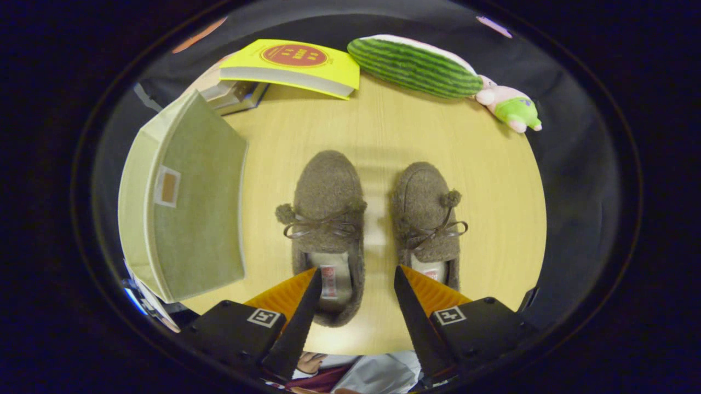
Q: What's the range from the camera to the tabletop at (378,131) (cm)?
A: It's roughly 27.6 cm from the lens.
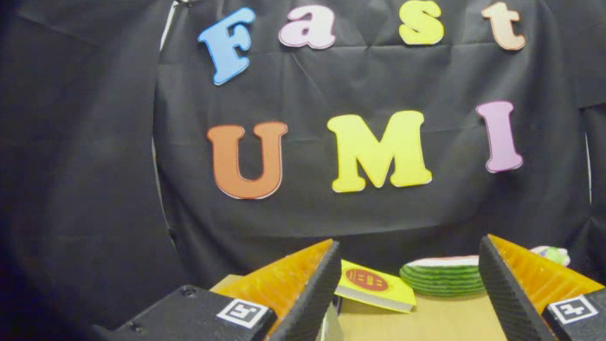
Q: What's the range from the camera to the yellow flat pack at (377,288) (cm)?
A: It's roughly 69.3 cm from the lens.
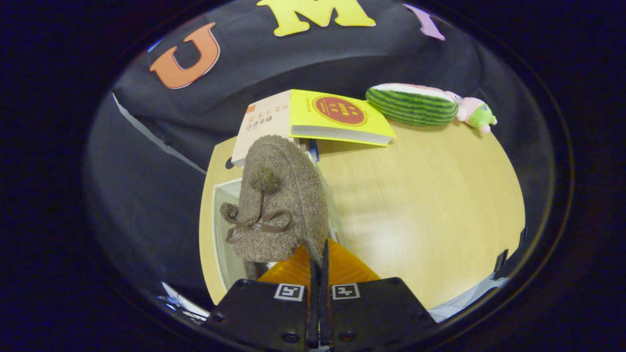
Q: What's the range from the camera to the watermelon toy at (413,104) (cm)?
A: It's roughly 31.0 cm from the lens.
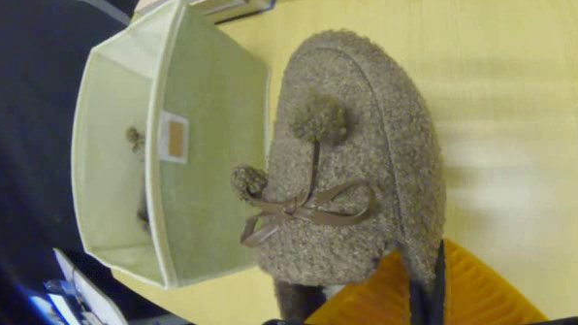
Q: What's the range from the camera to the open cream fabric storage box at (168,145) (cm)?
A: It's roughly 23.6 cm from the lens.
